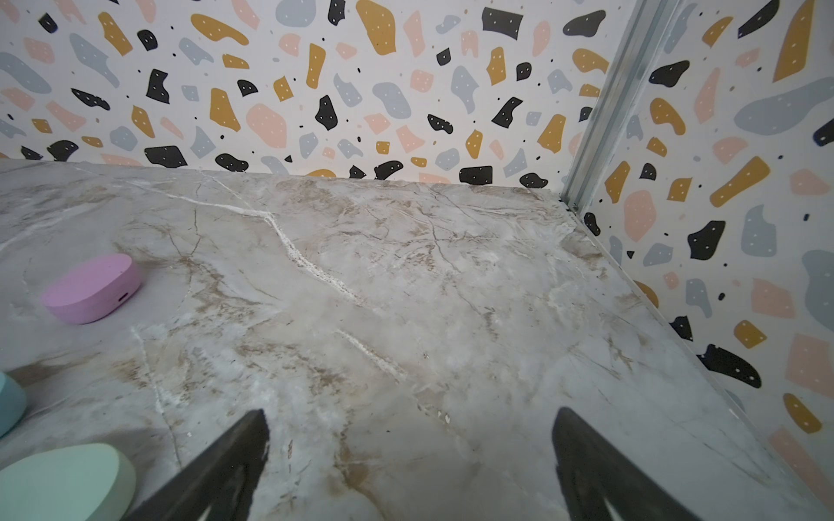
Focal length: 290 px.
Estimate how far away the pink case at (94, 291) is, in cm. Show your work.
True size ≈ 4.9 cm
Edges: (75, 266), (110, 312)
Size in pixels = sqrt((110 - 75)^2 + (312 - 266)^2) = 58 px
Distance = focal length * true size / size in pixels = 290 * 4.9 / 58 = 24.5 cm
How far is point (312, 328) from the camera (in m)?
0.24
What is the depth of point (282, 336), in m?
0.23
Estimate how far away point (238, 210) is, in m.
0.36
